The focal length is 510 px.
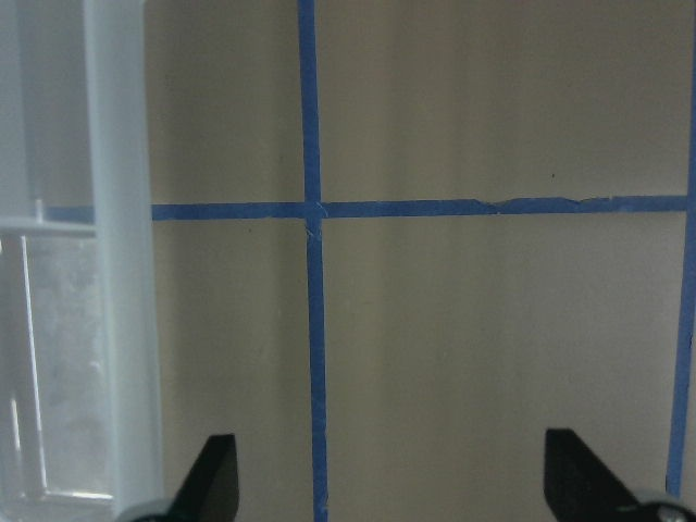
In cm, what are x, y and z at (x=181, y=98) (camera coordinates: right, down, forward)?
(-10.4, -10.0, 31.1)

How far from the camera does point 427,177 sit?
0.31 meters

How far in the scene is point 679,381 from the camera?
0.33 metres

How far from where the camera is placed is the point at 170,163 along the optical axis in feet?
1.04

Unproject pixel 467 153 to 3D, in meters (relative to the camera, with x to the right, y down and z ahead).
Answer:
(0.072, -0.066, 0.312)

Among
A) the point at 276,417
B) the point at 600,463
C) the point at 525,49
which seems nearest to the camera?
the point at 600,463

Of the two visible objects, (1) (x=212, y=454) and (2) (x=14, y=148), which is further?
(2) (x=14, y=148)

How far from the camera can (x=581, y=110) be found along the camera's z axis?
1.005 feet

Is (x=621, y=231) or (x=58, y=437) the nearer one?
(x=621, y=231)

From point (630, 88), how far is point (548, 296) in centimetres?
13.5

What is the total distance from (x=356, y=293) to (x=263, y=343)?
0.07 meters

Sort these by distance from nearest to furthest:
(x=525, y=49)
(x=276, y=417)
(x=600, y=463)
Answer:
(x=600, y=463), (x=525, y=49), (x=276, y=417)

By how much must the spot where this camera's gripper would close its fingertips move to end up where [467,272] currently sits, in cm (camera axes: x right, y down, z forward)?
(6.3, -5.0, 16.2)

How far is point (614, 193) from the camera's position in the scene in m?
0.31

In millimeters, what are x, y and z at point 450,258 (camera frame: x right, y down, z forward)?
(64, -2, 321)

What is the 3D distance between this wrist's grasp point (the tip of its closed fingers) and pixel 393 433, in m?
0.19

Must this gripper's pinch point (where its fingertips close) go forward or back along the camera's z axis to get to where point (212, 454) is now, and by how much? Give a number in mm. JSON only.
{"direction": "back", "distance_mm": 27}

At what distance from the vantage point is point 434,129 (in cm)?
31.0

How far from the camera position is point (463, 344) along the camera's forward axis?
32.9 cm

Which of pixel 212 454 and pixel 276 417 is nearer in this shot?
pixel 212 454

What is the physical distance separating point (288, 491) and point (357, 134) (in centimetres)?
24.3

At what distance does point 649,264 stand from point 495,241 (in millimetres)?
99

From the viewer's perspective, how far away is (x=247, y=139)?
314 millimetres

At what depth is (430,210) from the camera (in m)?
0.32

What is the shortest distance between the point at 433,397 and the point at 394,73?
0.21 meters

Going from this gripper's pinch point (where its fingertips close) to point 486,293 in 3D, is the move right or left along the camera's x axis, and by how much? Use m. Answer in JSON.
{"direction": "right", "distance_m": 0.075}

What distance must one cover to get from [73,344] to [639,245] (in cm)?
37.1
